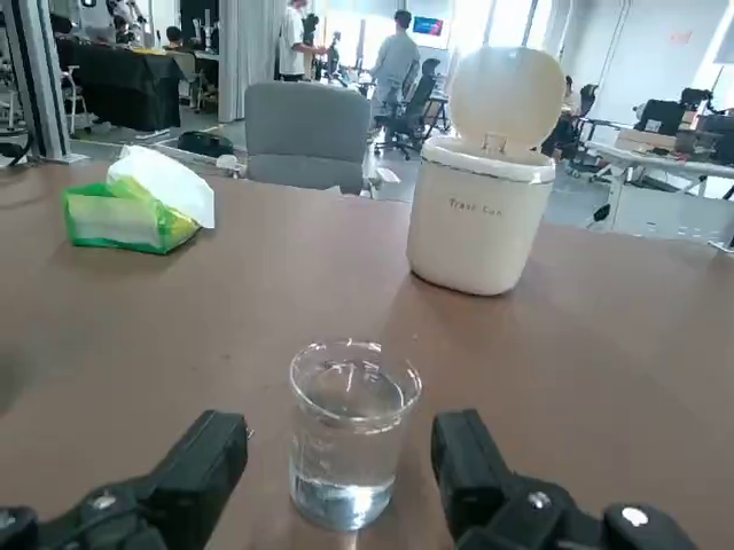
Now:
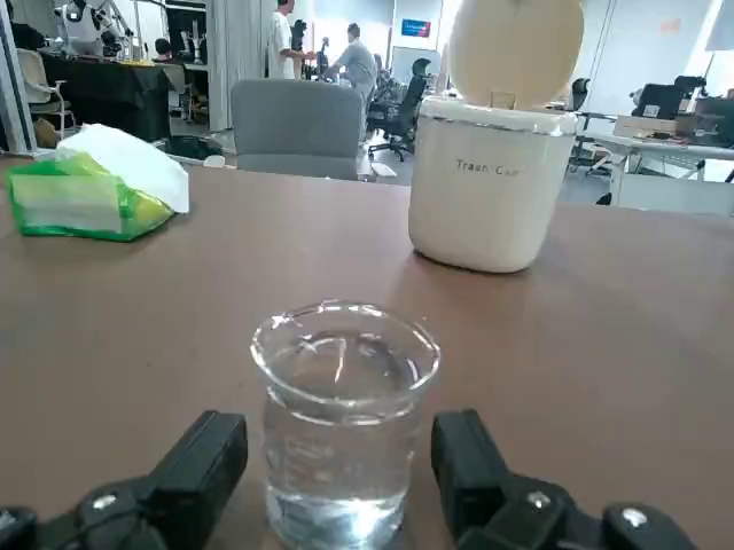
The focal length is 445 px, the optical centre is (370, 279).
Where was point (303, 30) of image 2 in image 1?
[315, 24]
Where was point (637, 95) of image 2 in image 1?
[639, 110]
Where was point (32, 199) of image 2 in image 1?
[84, 216]
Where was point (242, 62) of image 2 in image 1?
[253, 55]
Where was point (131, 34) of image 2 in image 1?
[143, 21]
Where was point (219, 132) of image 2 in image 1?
[228, 123]
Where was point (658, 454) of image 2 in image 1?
[589, 456]
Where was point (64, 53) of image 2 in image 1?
[78, 38]
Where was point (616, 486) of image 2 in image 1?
[551, 478]
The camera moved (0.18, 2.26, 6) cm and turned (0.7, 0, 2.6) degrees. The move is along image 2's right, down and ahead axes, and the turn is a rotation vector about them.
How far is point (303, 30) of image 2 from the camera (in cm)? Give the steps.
Match in image 1: (315, 24)
Lens distortion: small
Without the rotation = (315, 24) rotated by (-0.7, 0, -2.6) degrees = (304, 34)
Shift in y = 34 - 30 = 4 px, too small to triangulate
Estimated depth ~ 493.7 cm
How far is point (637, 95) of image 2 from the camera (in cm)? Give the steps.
Match in image 1: (639, 110)
Lens distortion: small
Without the rotation = (639, 110) rotated by (-0.7, 0, -2.6) degrees = (630, 104)
Shift in y = 104 - 95 = 9 px, too small to triangulate
Estimated depth ~ 222.2 cm
